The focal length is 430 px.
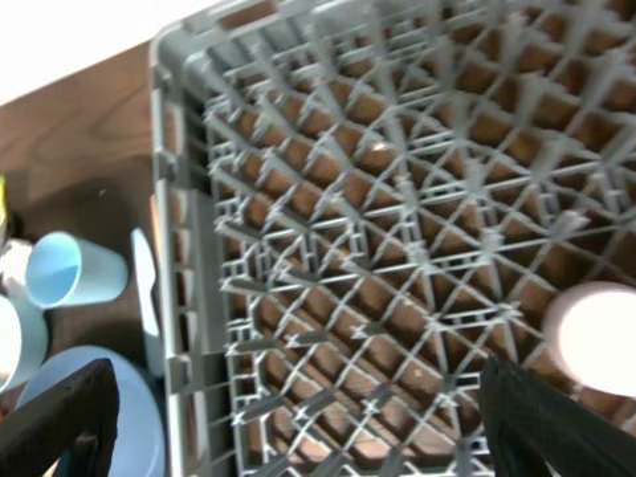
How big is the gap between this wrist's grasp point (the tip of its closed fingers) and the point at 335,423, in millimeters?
329

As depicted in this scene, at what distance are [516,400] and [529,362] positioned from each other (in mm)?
297

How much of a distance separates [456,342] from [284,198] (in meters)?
0.212

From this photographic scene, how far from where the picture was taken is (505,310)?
1.174ft

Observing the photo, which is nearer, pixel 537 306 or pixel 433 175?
pixel 537 306

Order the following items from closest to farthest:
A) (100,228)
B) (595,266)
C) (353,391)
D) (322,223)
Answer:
(595,266) < (353,391) < (322,223) < (100,228)

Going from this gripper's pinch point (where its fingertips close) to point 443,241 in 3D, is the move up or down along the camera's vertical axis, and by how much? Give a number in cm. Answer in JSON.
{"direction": "up", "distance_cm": 3.2}

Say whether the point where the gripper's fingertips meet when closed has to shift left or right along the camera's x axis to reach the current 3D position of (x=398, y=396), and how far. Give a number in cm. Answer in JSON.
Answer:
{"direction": "right", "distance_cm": 7.2}

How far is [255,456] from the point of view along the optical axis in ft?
1.350

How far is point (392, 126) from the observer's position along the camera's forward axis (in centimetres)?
41.6

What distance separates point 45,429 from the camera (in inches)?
2.71

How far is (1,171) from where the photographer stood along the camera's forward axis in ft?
1.993

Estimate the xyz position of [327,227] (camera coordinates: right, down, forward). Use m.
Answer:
(0.010, -0.011, 0.426)

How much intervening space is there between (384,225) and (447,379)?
0.475 feet

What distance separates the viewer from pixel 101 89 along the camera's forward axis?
1.883 feet

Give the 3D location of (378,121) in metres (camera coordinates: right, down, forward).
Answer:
(0.059, -0.115, 0.423)

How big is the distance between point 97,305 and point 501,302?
0.441m

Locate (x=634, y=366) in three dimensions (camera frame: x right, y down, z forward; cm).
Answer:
(17.0, 6.9, 23.5)

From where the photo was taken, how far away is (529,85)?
36.7 centimetres

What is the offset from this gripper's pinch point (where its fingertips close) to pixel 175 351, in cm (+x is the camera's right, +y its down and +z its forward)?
(-11.6, 6.1, 26.3)

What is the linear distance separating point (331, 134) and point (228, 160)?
11.8cm

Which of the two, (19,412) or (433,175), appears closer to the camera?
(19,412)

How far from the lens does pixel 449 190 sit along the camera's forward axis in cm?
39.2

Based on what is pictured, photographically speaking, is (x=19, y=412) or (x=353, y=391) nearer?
(x=19, y=412)

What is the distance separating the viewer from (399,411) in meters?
0.374

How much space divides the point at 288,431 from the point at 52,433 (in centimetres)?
36.8

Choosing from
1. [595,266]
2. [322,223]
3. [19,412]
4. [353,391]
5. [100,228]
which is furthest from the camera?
[100,228]
